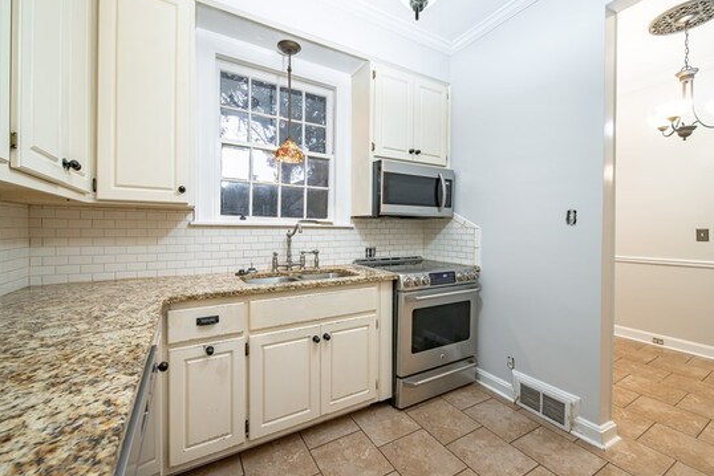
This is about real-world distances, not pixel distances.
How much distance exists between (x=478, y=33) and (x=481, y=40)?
0.06m

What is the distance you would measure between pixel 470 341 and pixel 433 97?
6.73 feet

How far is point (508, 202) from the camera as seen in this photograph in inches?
89.4

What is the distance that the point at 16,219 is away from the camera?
4.87 feet

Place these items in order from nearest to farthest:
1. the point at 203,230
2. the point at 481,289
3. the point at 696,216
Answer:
the point at 203,230 < the point at 481,289 < the point at 696,216

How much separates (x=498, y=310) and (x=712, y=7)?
2521 mm

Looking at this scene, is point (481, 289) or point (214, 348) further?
point (481, 289)

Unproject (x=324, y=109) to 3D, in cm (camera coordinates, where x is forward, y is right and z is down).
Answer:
(257, -28, -110)

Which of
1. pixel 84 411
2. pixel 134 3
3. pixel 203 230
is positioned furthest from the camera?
pixel 203 230

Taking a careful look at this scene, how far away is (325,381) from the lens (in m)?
1.87

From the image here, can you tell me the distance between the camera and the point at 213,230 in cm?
206

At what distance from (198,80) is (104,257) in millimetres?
1258

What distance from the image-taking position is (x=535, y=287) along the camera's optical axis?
2.12 m

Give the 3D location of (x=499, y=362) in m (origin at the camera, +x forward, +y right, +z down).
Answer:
(2.35, 1.08, 0.94)

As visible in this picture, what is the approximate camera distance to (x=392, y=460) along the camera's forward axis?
65.6 inches

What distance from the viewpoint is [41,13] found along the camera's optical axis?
94cm

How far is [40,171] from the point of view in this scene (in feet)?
3.13

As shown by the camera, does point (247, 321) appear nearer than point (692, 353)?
Yes

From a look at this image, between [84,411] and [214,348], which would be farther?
[214,348]

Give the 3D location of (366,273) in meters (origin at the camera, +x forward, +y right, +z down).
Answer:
(2.10, 0.07, 0.24)

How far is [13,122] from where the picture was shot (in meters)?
0.83

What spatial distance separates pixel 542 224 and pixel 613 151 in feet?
1.88

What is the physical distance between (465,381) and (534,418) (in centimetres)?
49
